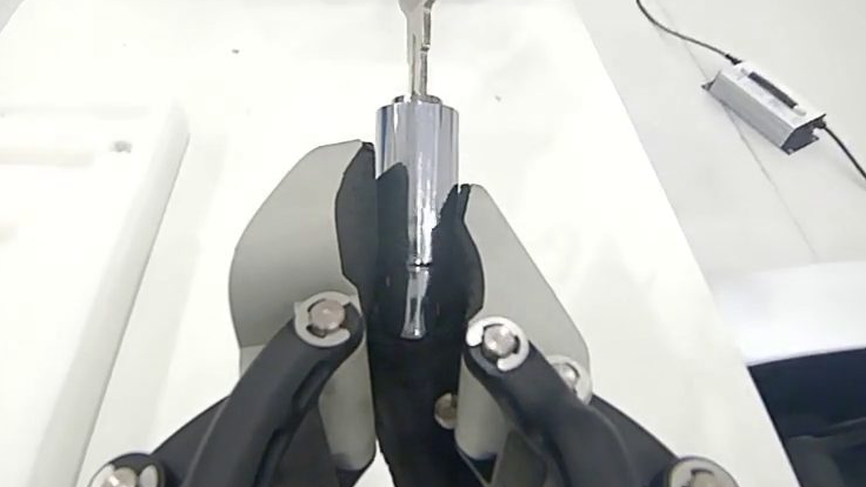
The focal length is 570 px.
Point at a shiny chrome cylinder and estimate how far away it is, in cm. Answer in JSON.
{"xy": [417, 131], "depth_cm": 11.8}
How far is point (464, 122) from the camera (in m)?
0.494
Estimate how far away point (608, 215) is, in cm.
43.4
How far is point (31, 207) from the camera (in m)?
0.365
